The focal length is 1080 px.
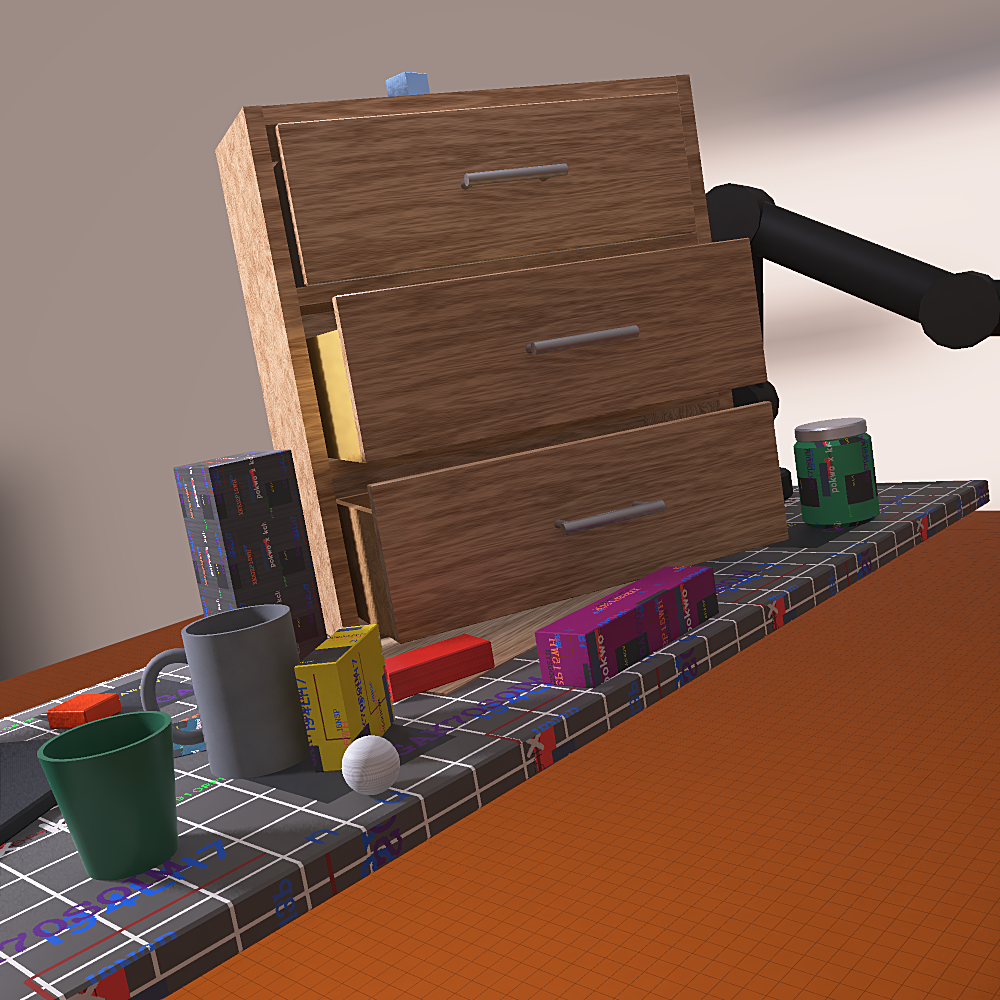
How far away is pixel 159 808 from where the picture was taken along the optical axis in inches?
23.94

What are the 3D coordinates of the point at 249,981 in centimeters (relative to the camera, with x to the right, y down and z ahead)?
(-50.1, 96.2, 216.6)

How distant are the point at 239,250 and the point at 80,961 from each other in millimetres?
737

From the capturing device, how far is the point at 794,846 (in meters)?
2.339

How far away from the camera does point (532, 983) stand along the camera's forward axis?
2.002 meters

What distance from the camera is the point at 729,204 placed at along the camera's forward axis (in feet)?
4.303

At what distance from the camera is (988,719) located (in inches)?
111.03

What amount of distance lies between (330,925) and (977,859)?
4.410 ft

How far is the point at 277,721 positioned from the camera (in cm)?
72.5

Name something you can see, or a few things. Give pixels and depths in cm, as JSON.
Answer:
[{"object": "box", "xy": [344, 693], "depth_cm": 70.3}, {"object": "jar", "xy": [836, 473], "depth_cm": 115.8}]

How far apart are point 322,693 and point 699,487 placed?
0.468 m

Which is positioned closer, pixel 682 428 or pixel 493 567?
pixel 493 567

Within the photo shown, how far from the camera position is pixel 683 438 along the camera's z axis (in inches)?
40.10

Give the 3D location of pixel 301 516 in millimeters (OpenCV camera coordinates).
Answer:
(-164, 14, 897)

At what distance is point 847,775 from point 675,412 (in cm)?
172.3

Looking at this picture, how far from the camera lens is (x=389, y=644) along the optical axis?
3.272 ft

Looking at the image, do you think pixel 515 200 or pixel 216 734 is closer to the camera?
pixel 216 734
